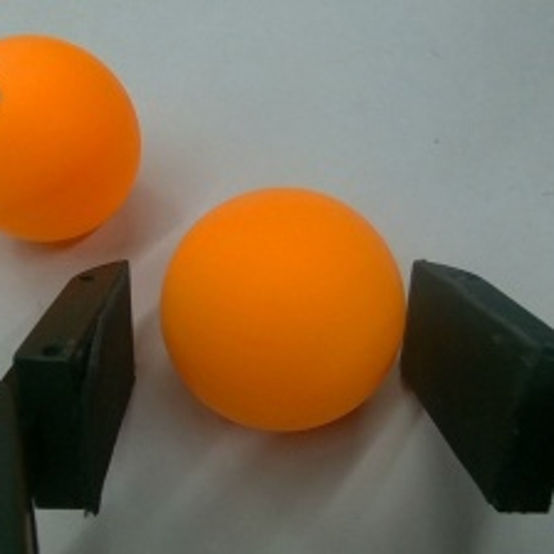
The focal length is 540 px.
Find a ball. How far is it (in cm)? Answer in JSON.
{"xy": [283, 290], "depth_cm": 7.4}
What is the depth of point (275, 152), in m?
0.14
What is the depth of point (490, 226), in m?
0.12
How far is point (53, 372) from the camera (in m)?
0.07
